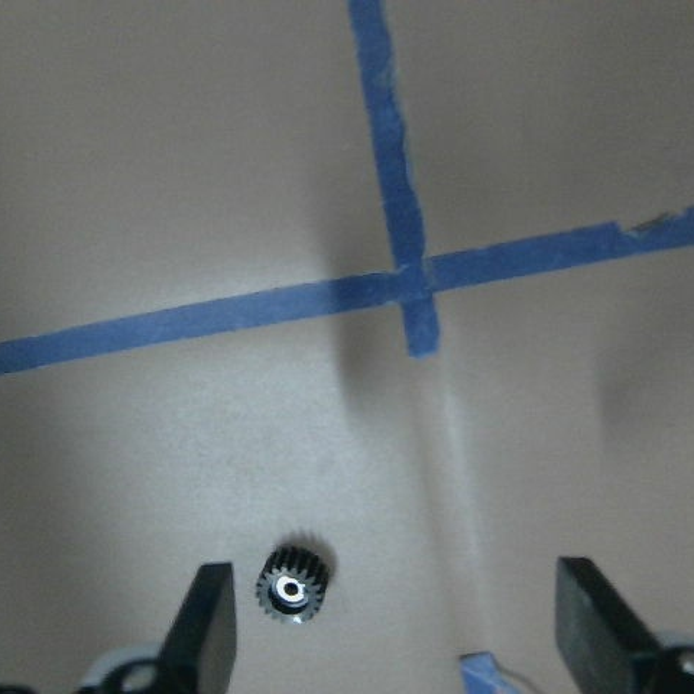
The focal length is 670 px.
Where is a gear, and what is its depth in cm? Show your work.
Location: (292, 577)
Endpoints: (280, 619), (303, 550)
Size in the image = √((303 − 280)² + (619 − 550)²) = 73 px
True size ≈ 2.3 cm
Depth = focal length × true size ÷ size in the image = 670 × 2.3 ÷ 73 = 21.1 cm
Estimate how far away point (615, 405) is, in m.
0.189
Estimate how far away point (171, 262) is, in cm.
19.6
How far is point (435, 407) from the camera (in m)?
0.197
